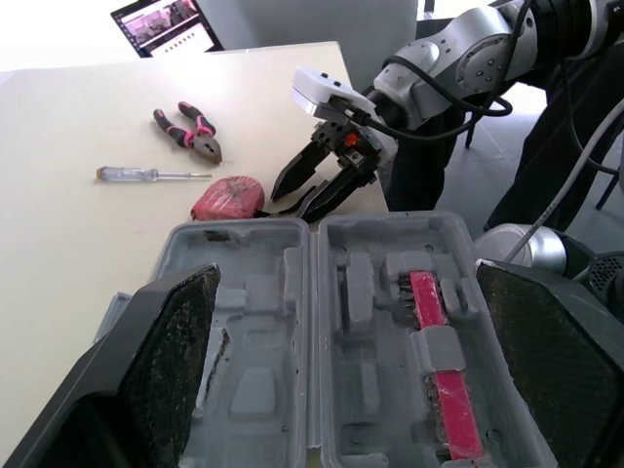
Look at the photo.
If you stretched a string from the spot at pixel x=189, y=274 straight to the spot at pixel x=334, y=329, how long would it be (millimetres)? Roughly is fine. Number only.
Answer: 185
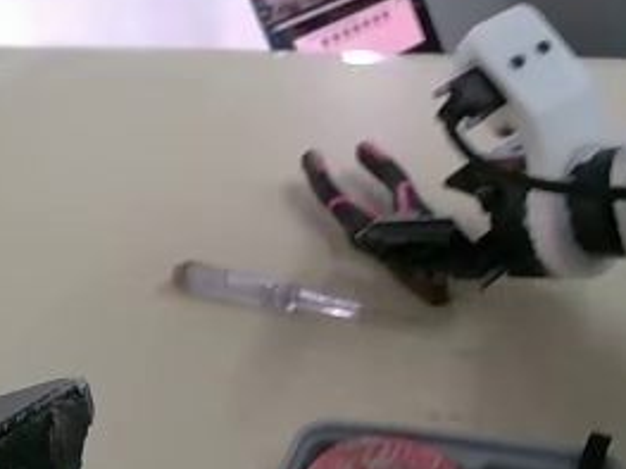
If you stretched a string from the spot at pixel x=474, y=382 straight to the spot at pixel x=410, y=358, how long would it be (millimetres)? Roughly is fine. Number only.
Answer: 32
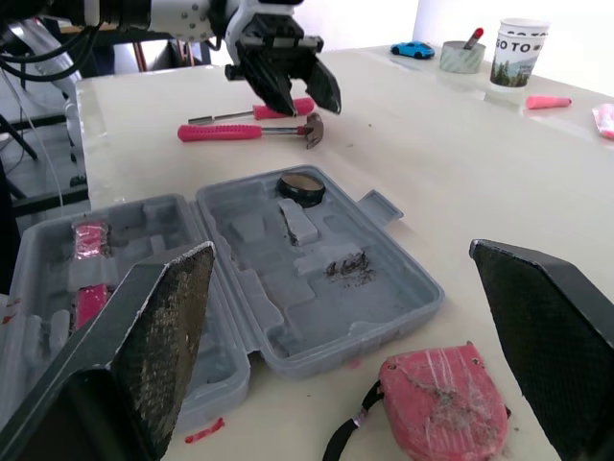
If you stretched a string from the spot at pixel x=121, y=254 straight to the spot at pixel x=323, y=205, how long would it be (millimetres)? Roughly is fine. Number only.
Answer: 172
